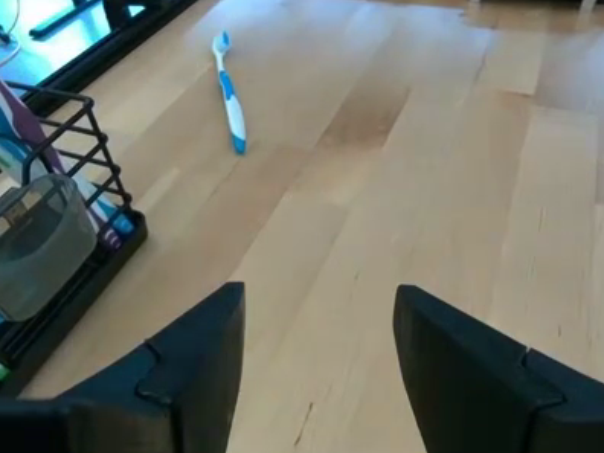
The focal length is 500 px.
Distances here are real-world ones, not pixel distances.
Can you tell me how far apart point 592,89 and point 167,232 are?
353 millimetres

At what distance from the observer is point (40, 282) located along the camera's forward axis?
219 mm

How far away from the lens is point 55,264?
22.4 centimetres

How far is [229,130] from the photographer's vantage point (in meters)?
0.396

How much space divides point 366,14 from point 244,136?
242mm

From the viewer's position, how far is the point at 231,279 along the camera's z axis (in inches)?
11.53

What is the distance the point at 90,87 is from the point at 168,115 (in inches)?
4.03

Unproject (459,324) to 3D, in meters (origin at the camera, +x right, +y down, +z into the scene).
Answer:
(0.027, 0.017, 0.087)

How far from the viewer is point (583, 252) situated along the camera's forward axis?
295mm

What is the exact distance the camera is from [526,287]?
280 millimetres

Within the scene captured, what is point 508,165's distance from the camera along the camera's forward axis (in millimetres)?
349

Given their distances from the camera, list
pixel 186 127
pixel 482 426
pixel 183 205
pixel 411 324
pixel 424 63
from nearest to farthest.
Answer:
pixel 482 426 → pixel 411 324 → pixel 183 205 → pixel 186 127 → pixel 424 63

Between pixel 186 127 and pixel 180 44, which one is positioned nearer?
pixel 186 127

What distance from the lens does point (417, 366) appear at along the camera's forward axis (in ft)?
0.308

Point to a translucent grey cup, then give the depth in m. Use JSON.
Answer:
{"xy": [25, 250], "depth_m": 0.211}

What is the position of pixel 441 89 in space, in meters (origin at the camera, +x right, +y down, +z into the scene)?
(0.117, -0.116, 0.421)

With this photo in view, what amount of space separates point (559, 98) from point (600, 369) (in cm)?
24.0

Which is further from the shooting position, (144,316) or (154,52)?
(154,52)
